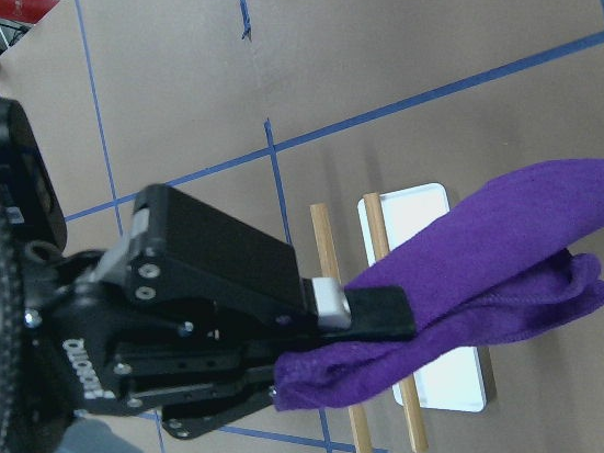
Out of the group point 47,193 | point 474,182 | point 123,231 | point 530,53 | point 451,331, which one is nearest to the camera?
point 451,331

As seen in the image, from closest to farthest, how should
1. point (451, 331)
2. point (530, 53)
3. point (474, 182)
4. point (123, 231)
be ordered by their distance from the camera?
1. point (451, 331)
2. point (530, 53)
3. point (474, 182)
4. point (123, 231)

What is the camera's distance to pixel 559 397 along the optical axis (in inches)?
18.81

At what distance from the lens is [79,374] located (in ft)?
0.552

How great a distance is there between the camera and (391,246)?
57.6cm

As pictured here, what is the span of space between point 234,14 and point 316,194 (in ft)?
0.906

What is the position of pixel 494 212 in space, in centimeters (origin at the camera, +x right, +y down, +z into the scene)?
(9.3, -0.7, 24.1)

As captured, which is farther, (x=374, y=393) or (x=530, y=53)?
(x=530, y=53)

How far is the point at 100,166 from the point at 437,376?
723 millimetres

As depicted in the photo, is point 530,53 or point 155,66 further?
point 155,66

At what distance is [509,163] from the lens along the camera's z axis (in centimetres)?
48.1

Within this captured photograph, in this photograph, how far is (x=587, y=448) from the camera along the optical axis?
0.468m

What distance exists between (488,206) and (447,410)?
382 mm

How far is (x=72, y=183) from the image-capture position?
1.038 meters

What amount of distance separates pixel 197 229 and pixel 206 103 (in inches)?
25.15

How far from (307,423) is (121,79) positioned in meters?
0.641

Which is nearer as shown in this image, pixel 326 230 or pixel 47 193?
pixel 47 193

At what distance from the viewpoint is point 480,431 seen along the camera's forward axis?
21.06 inches

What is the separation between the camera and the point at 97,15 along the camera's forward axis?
2.972ft

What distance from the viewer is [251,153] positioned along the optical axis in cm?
70.3

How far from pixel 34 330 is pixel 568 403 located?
0.482 meters

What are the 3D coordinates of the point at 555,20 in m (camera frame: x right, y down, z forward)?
(0.223, -0.182, 0.439)

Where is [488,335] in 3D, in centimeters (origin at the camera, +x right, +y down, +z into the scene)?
(7.9, 4.6, 21.4)
